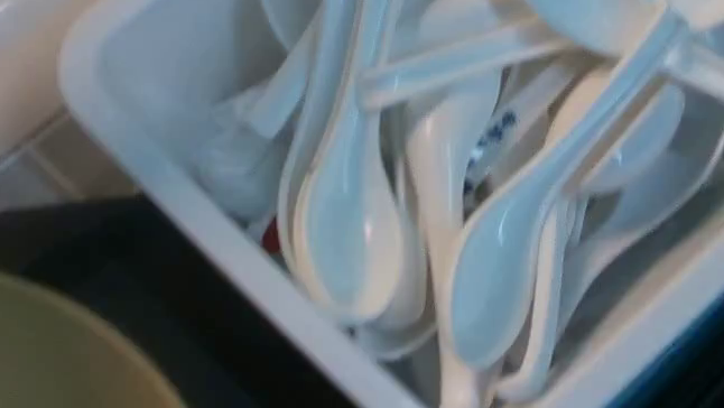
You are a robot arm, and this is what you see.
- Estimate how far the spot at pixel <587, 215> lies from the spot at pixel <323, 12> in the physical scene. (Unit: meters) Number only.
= 0.127
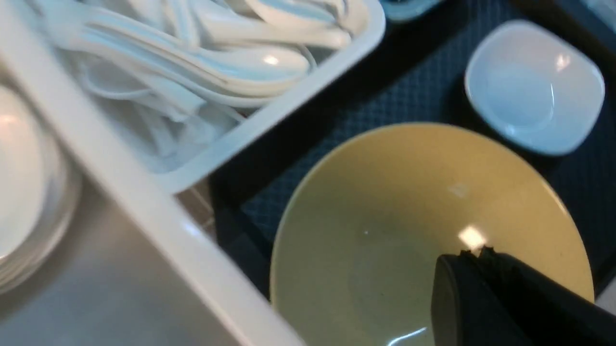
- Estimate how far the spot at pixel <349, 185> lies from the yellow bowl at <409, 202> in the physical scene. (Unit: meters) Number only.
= 0.062
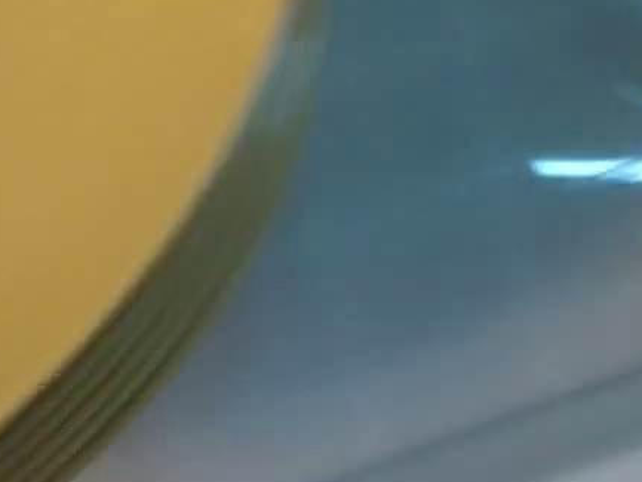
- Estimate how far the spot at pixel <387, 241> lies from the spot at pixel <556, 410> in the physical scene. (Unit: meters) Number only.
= 0.064
